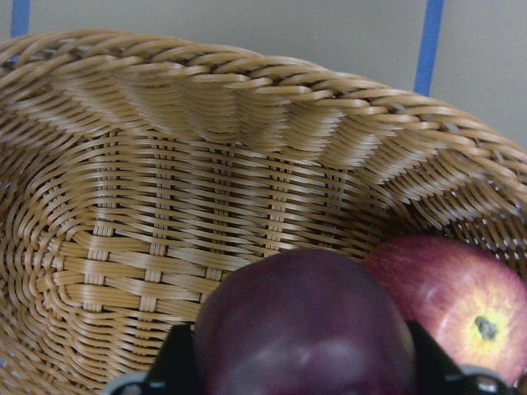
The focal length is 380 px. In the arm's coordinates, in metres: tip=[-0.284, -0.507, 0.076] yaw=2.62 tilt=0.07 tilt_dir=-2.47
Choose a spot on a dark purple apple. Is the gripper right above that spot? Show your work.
Dark purple apple: at (304, 325)
Where the gripper would land: (282, 289)
Error right in the image: about -0.001 m
Error up in the image: about 0.021 m, after correcting for the viewing angle (in raw pixels, the point is below the landing spot)
Image right, in the arm's axes = (cos(yaw), sin(yaw)) = (cos(2.62), sin(2.62)) = (-0.867, 0.498)
Image up, in the arm's axes = (-sin(yaw), cos(yaw)) = (-0.498, -0.867)
Move = error right * image right + error up * image up = -0.001 * (-0.867, 0.498) + 0.021 * (-0.498, -0.867) = (-0.010, -0.019) m
New position = tip + move = (-0.284, -0.507) + (-0.010, -0.019) = (-0.294, -0.526) m
Length of the move = sqrt((-0.010)^2 + (-0.019)^2) = 0.021 m
Lined up (within 0.02 m)? 0.021 >= 0.02, so no
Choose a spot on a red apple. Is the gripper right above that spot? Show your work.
Red apple: at (461, 296)
Where the gripper would land: (282, 289)
Error right in the image: about 0.069 m
Error up in the image: about 0.017 m
Image right, in the arm's axes = (cos(yaw), sin(yaw)) = (cos(2.62), sin(2.62)) = (-0.867, 0.498)
Image up, in the arm's axes = (-sin(yaw), cos(yaw)) = (-0.498, -0.867)
Move = error right * image right + error up * image up = 0.069 * (-0.867, 0.498) + 0.017 * (-0.498, -0.867) = (-0.068, 0.020) m
New position = tip + move = (-0.284, -0.507) + (-0.068, 0.020) = (-0.352, -0.487) m
Length of the move = sqrt((-0.068)^2 + 0.020^2) = 0.071 m
Lined up (within 0.02 m)? 0.071 >= 0.02, so no
